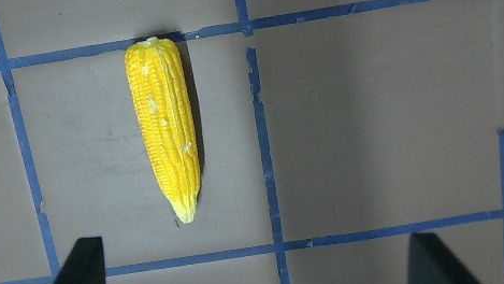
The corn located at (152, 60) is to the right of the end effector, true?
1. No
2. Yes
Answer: 1
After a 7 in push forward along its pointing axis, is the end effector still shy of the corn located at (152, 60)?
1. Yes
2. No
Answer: 1
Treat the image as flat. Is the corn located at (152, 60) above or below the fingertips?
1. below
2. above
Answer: 2
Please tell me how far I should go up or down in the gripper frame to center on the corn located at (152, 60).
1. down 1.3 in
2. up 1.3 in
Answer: 2
